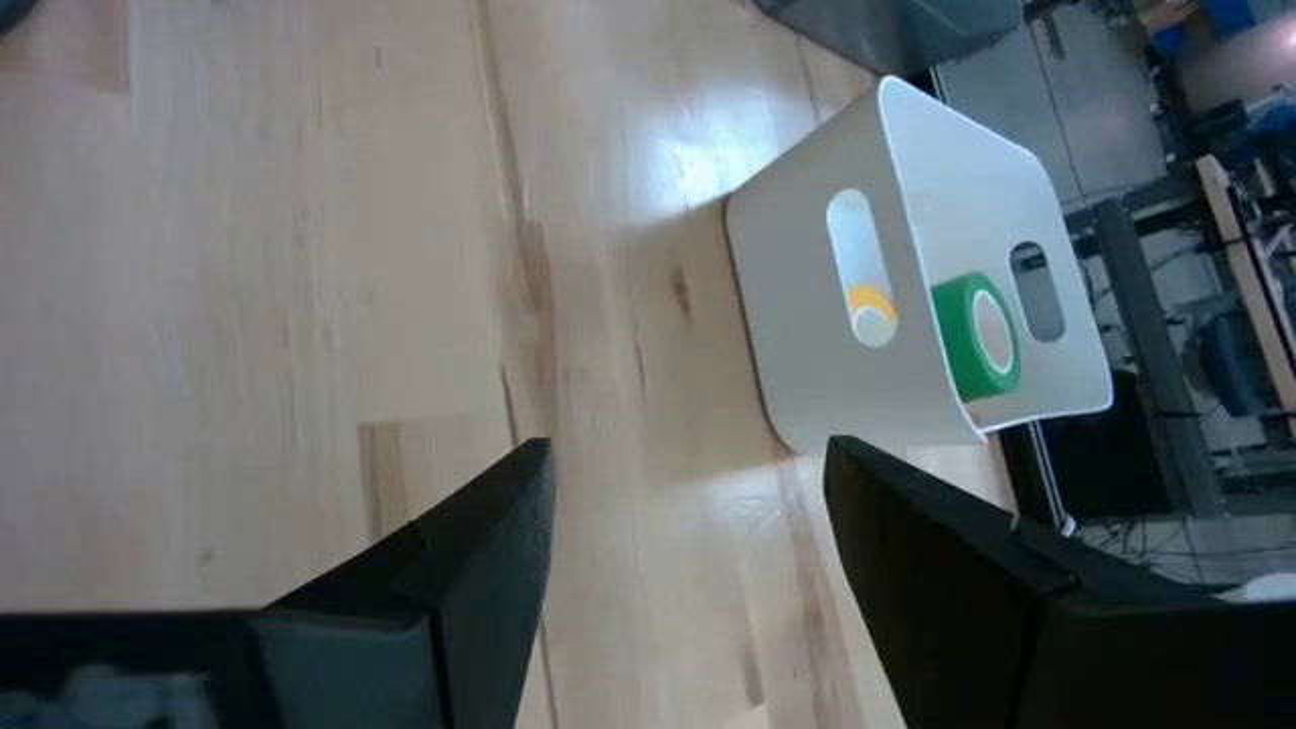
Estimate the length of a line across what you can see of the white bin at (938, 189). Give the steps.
Actual span ≈ 12.5 cm
Edge pixels: (859, 100), (951, 442)
Apparent span = √((951 - 859)² + (442 - 100)²) = 354 px
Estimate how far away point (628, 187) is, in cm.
25.6
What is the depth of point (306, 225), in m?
0.171
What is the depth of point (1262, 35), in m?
3.586
